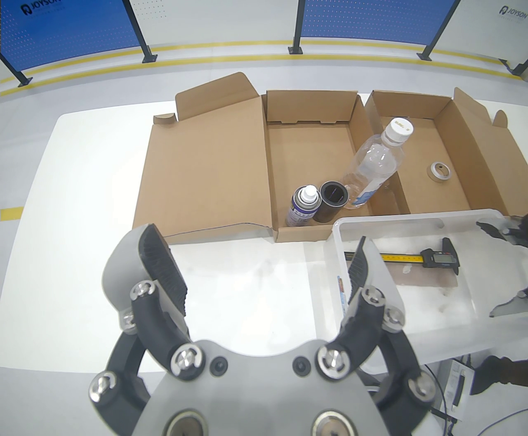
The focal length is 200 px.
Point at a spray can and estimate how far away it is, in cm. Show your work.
Pixel: (307, 197)
Endpoints: (291, 203), (316, 210)
Apparent span = sqrt((316 - 291)^2 + (210 - 203)^2) = 26 px
Physical span ≈ 4.0 cm
Depth = focal length * physical span / apparent span = 200 * 4.0 / 26 = 30.8 cm
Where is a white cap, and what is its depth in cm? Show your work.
Pixel: (398, 131)
Endpoints: (389, 140), (407, 120)
Apparent span = sqrt((407 - 389)^2 + (140 - 120)^2) = 27 px
Physical span ≈ 3.4 cm
Depth = focal length * physical span / apparent span = 200 * 3.4 / 27 = 25.2 cm
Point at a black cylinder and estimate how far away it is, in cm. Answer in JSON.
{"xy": [334, 194], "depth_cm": 34.0}
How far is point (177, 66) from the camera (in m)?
1.869
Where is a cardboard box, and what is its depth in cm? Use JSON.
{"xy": [222, 171], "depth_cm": 37.5}
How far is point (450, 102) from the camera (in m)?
0.436
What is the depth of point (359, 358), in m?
0.063
